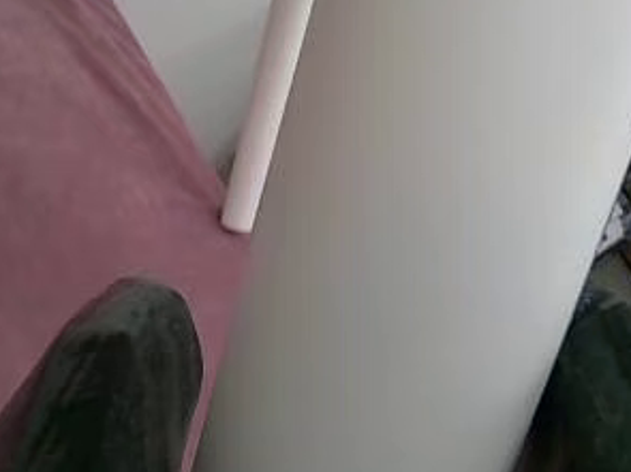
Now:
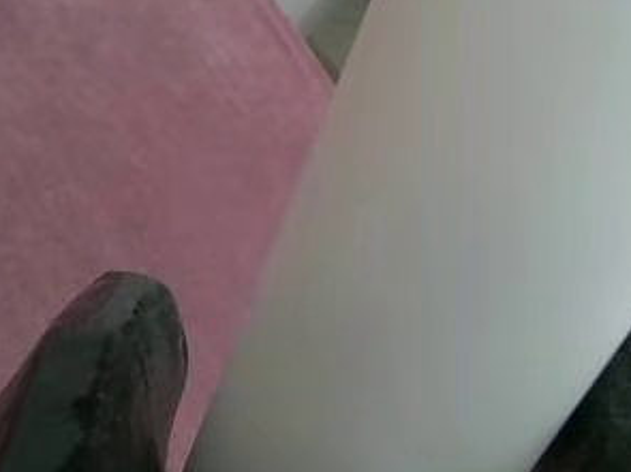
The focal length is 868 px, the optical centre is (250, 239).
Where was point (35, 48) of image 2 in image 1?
out of view
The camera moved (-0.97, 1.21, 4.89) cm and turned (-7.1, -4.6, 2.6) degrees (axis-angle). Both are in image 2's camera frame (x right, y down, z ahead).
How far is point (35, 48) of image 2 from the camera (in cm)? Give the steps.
Match in image 1: out of view, so can't triangulate
Depth by eye ≈ 41.7 cm
